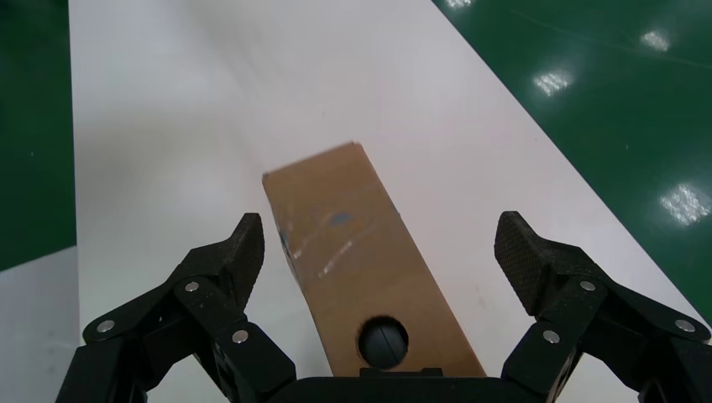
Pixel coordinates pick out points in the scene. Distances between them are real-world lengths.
distance the point at (658, 29) and the point at (86, 77) roughly 209.8 cm
Estimate depth: the point at (252, 23). roughly 58.9 cm
distance camera the point at (437, 70) roughly 53.5 cm
How far would I have to move to get from the point at (422, 75) to the point at (252, 23) in a straight line? roughly 29.2 cm
